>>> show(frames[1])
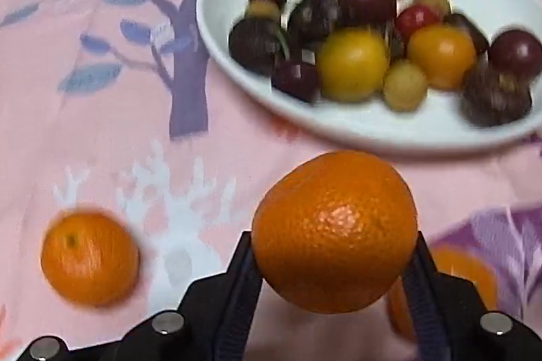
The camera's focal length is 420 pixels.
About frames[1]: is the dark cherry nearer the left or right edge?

Right

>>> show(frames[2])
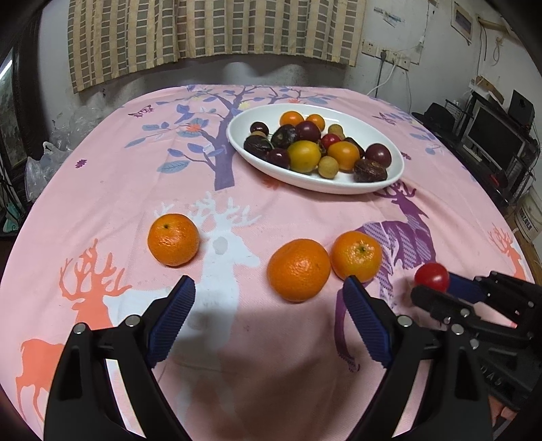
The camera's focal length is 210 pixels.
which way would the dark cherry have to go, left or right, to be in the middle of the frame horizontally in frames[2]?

Left

